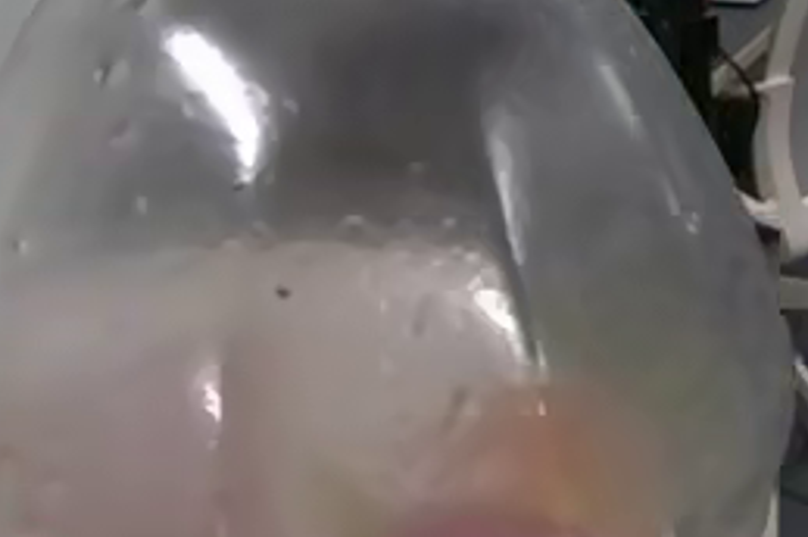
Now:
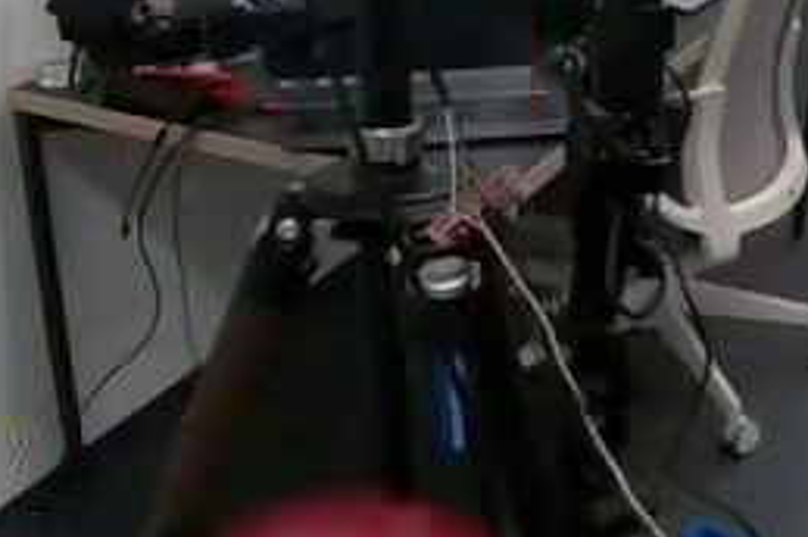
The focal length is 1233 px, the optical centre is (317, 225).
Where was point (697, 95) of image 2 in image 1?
[764, 88]
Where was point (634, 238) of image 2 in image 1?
moved
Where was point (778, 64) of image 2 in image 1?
out of view
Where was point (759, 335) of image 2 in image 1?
out of view
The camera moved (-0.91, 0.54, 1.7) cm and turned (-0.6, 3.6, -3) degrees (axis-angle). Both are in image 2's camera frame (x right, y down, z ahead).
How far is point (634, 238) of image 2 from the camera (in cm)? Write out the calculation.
Same point in image 1: it moved, so can't triangulate
Depth by eye ≈ 65.8 cm
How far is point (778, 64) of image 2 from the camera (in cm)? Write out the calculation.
Same point in image 1: out of view, so can't triangulate
Depth by eye ≈ 211.0 cm
